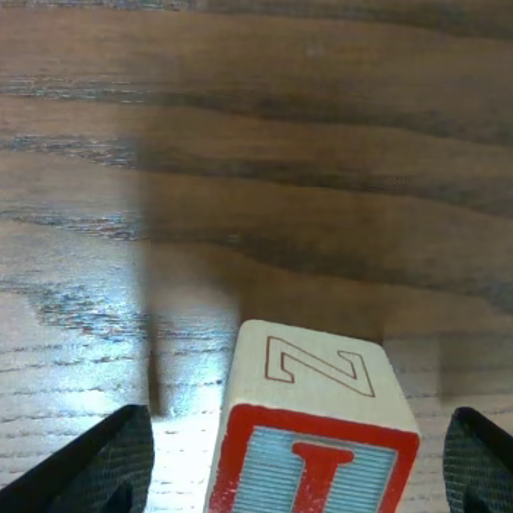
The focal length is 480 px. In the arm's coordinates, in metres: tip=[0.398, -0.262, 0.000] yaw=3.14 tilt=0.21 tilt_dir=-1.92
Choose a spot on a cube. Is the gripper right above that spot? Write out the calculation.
Cube: pixel (317, 439)
Where the gripper would land: (289, 431)
Error right in the image ~ 0.003 m
Error up in the image ~ 0.013 m
Image right, in the arm's axes = (cos(yaw), sin(yaw)) = (cos(3.14), sin(3.14)) = (-1.000, 0.002)
Image up, in the arm's axes = (-sin(yaw), cos(yaw)) = (-0.002, -1.000)
Move = error right * image right + error up * image up = 0.003 * (-1.000, 0.002) + 0.013 * (-0.002, -1.000) = (-0.003, -0.013) m
Target = tip + move = (0.398, -0.262) + (-0.003, -0.013) = (0.395, -0.275) m
Length of the move = sqrt((-0.003)**2 + (-0.013)**2) = 0.013 m
Lined up (within 0.02 m)? 0.013 < 0.02, so yes
